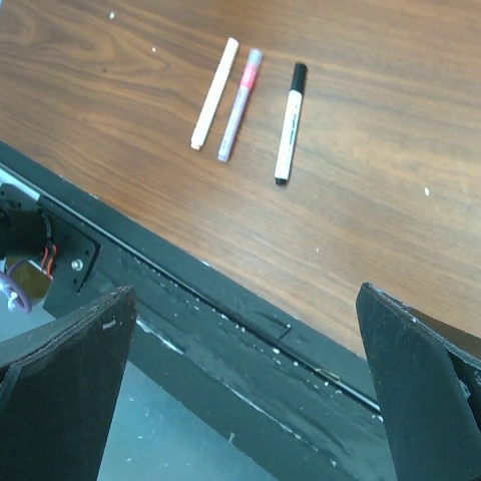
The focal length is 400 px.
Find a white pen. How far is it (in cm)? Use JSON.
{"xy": [221, 75], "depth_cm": 42.5}
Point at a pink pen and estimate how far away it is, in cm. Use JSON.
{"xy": [255, 57], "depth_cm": 41.0}
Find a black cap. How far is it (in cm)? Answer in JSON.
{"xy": [299, 69], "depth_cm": 39.2}
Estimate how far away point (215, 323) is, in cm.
42.3
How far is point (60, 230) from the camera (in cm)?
50.5
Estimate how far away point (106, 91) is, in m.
0.497
